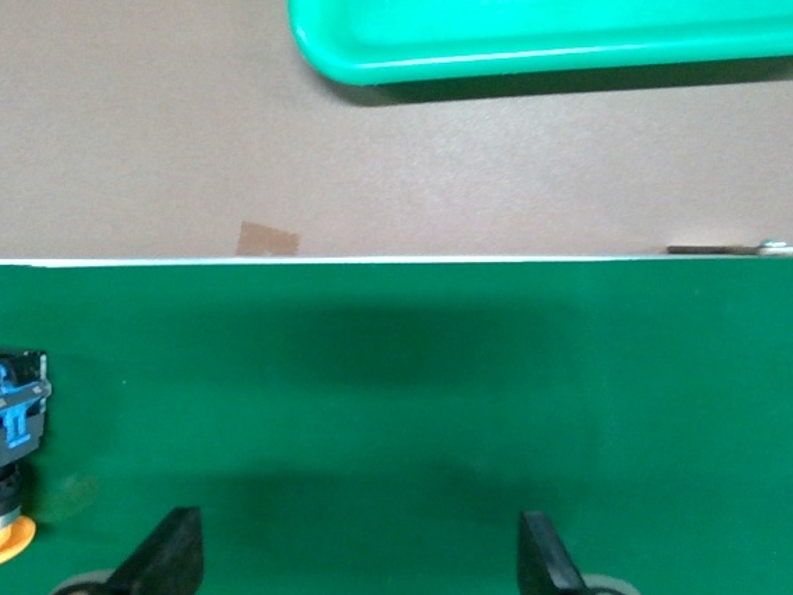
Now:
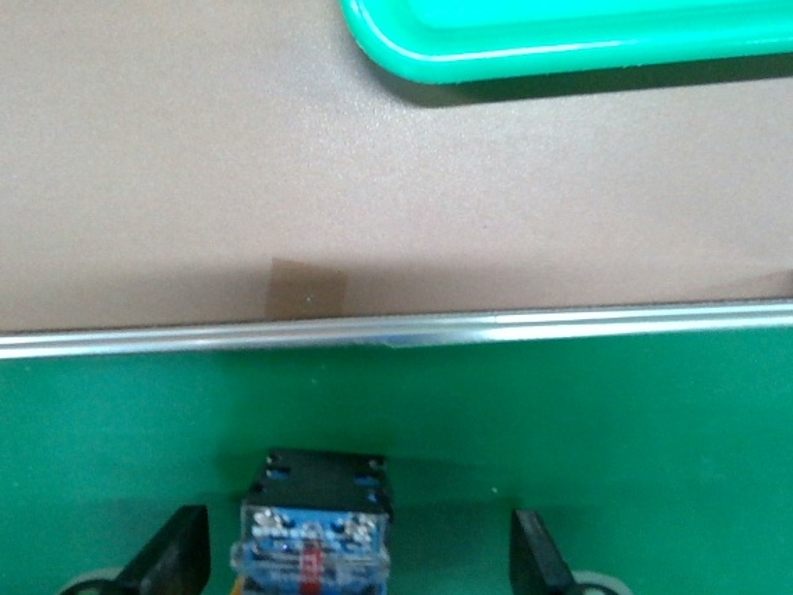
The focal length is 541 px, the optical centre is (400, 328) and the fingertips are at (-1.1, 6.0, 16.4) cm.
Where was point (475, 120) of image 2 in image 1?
[401, 116]
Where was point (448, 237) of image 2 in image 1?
[379, 210]
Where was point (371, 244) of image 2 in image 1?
[318, 213]
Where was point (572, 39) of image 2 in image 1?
[465, 53]
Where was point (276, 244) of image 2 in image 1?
[245, 210]
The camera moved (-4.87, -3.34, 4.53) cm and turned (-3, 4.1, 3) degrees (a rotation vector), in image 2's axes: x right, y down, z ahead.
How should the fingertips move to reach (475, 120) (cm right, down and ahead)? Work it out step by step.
Same point in image 1: (401, 116)
Lens distortion: small
Corrected for the turn = (401, 116) rotated by (3, -4.1, -3) degrees = (350, 83)
Disparity in x = 350 - 475 = -125 px
Pixels from centre = 350 - 400 = -50 px
Depth = (focal length × move right - pixels from centre × move ahead) / disparity = (541 × (-4.87) - (-50) × 4.53) / (-125) = (-2634.67 - (-226.5)) / (-125) = -2408.17 / (-125) = 19.3 cm
Right of the camera = (x - centre x) × depth / focal length = (475 - 400) × 19.3 / 541 = 2.7 cm
Down from the camera = (y - centre y) × depth / focal length = (120 - 328) × 19.3 / 541 = -7.4 cm
Offset = (right, down, depth) - fingertips = (2.7, -7.4, 19.3) - (-1.1, 6.0, 16.4) = (3.8, -13.4, 2.9) cm
Is that point where the fingertips would close? no
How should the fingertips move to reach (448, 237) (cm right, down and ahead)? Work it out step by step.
Same point in image 1: (379, 210)
Lens distortion: small
Corrected for the turn = (379, 210) rotated by (3, -4.1, -3) degrees = (333, 181)
Disparity in x = 333 - 448 = -115 px
Pixels from centre = 333 - 400 = -67 px
Depth = (focal length × move right - pixels from centre × move ahead) / disparity = (541 × (-4.87) - (-67) × 4.53) / (-115) = (-2634.67 - (-303.51)) / (-115) = -2331.16 / (-115) = 20.3 cm
Right of the camera = (x - centre x) × depth / focal length = (448 - 400) × 20.3 / 541 = 1.8 cm
Down from the camera = (y - centre y) × depth / focal length = (237 - 328) × 20.3 / 541 = -3.4 cm
Offset = (right, down, depth) - fingertips = (1.8, -3.4, 20.3) - (-1.1, 6.0, 16.4) = (2.9, -9.4, 3.9) cm
Is that point where the fingertips would close? no
